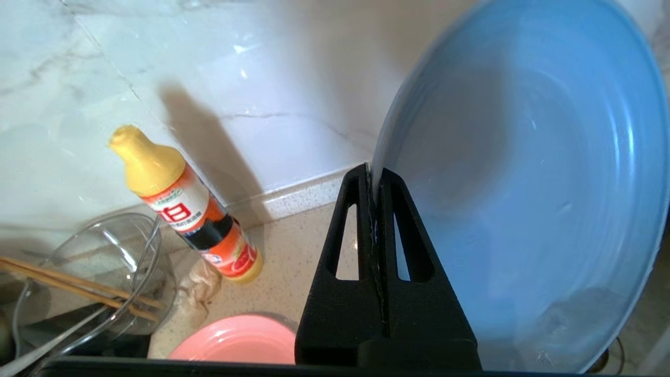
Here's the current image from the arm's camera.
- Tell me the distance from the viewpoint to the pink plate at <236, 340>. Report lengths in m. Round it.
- Approximately 0.39 m.
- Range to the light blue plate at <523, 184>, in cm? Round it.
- Depth: 18 cm.
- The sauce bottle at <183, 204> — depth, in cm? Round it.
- The depth is 32 cm.
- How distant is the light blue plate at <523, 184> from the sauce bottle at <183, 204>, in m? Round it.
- Around 0.28 m, point to point.
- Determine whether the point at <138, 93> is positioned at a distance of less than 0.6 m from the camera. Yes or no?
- yes
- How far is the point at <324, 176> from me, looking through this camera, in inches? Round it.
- 18 in from the camera.
